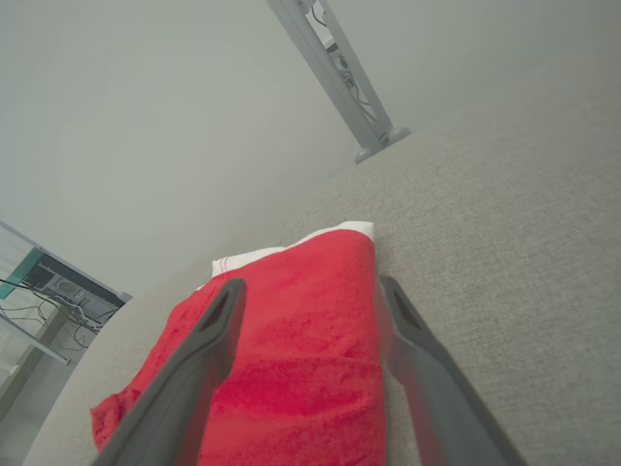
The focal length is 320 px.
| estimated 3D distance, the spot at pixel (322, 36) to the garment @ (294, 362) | 56.2 centimetres |
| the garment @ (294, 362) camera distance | 14.0 centimetres |
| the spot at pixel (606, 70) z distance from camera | 21.9 centimetres |
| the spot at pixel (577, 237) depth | 15.3 centimetres |
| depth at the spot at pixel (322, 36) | 55.0 centimetres |
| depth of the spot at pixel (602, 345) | 11.9 centimetres |
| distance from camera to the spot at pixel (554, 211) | 17.0 centimetres |
